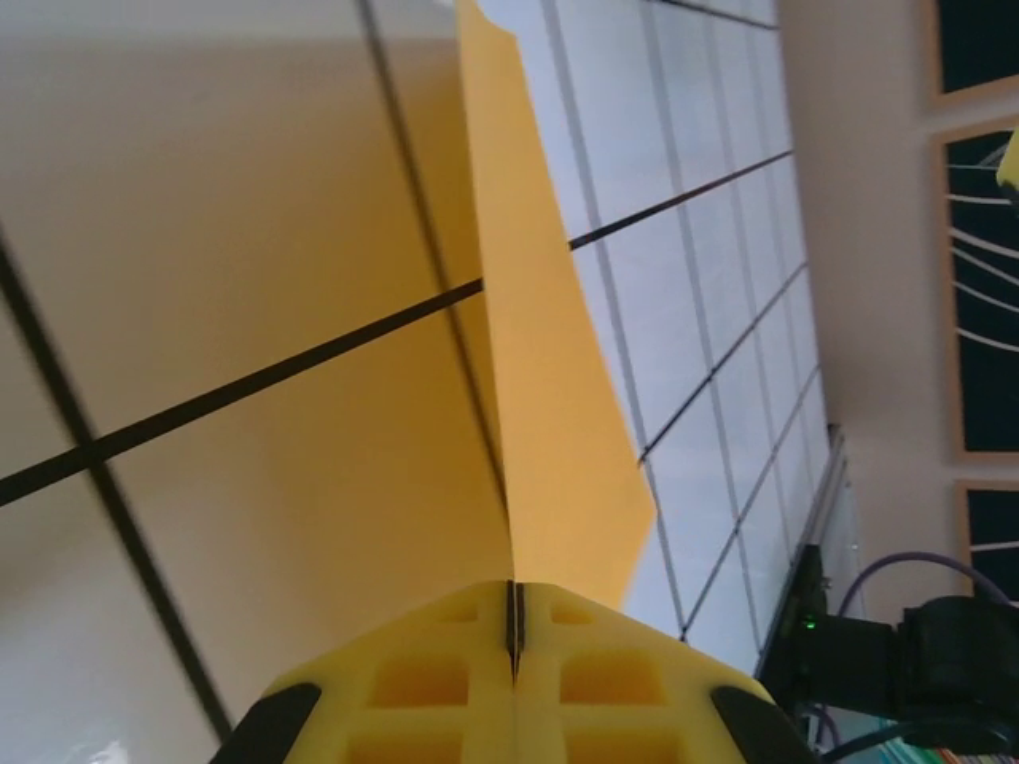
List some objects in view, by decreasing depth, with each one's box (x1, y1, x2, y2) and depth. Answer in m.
1. framed dark picture: [955, 482, 1019, 602]; 0.655 m
2. framed dark picture: [935, 116, 1019, 460]; 0.575 m

